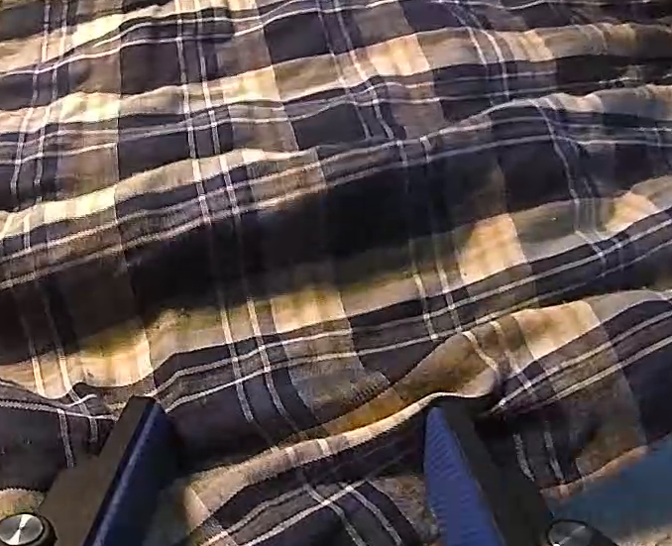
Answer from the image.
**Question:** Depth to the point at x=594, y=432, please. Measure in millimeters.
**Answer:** 121 mm.

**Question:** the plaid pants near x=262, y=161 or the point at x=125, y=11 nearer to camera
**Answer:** The plaid pants near x=262, y=161.

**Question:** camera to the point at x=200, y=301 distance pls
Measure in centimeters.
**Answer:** 13.8 cm.

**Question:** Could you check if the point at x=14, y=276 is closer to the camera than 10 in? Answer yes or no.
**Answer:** Yes.

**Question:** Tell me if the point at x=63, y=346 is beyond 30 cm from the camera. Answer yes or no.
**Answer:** No.

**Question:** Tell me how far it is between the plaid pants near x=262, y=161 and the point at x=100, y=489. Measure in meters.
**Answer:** 0.093 m.

